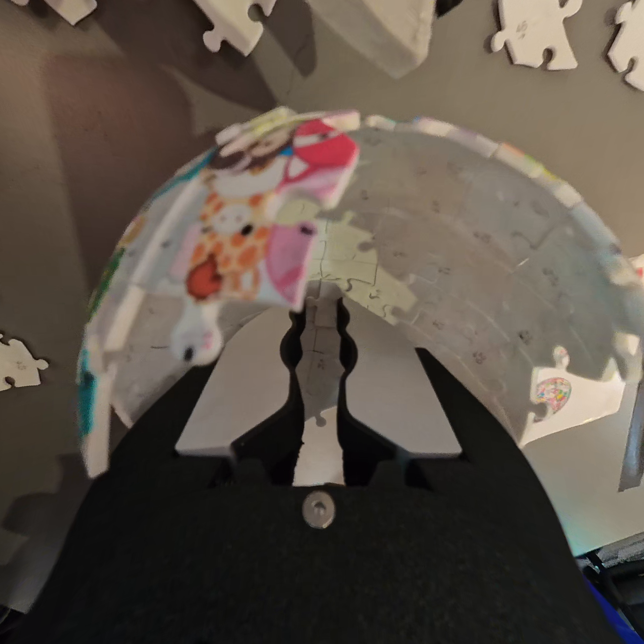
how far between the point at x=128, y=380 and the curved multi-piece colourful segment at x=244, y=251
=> 0.049 m
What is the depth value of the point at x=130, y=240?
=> 0.060 m
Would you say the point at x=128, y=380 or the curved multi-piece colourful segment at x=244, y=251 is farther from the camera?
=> the point at x=128, y=380
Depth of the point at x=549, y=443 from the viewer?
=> 0.242 m
